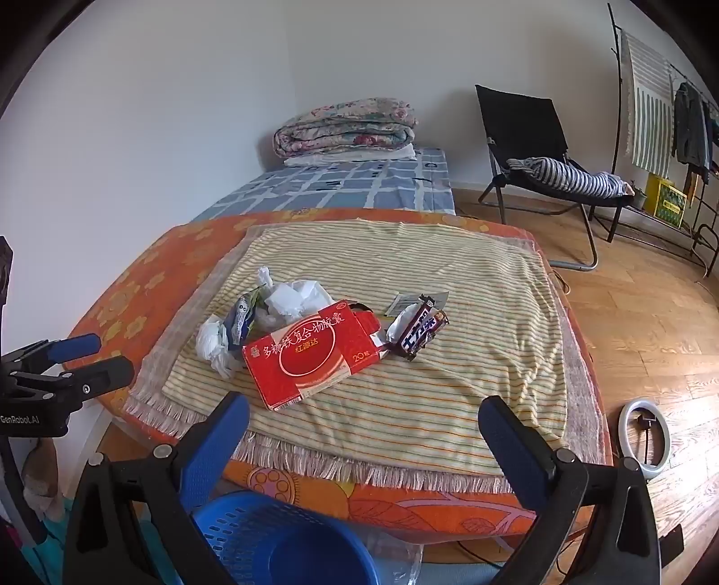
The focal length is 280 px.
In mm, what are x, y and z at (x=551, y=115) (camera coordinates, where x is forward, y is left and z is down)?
(1039, -1141, -1188)

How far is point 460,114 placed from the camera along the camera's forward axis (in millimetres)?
1361

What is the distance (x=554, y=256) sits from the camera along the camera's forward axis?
104.6cm

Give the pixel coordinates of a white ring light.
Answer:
(644, 440)

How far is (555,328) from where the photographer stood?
1.109 ft

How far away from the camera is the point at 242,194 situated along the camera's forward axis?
1067 millimetres

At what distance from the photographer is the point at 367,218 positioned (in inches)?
24.88

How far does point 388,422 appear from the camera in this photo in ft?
0.88

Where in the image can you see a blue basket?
(273,540)

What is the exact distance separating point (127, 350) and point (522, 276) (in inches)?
29.37

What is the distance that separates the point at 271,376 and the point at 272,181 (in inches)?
44.98

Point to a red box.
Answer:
[310,356]

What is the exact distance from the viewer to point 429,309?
328 millimetres

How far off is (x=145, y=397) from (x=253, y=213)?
2.084 ft

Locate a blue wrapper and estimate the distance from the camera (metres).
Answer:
(241, 321), 0.329 metres

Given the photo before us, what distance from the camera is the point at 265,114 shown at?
49.39 inches

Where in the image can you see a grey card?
[406,299]

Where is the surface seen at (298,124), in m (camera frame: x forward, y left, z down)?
(1.146, 0.319, -0.960)

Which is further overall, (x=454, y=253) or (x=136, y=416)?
(x=454, y=253)

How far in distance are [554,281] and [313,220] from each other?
562mm

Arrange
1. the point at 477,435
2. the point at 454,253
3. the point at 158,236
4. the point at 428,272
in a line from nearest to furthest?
the point at 477,435 → the point at 428,272 → the point at 454,253 → the point at 158,236

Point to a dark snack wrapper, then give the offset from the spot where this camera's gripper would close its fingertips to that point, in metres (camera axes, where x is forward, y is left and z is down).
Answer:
(421, 330), offset (0.189, -0.069, -0.017)

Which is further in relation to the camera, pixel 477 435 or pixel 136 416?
pixel 136 416
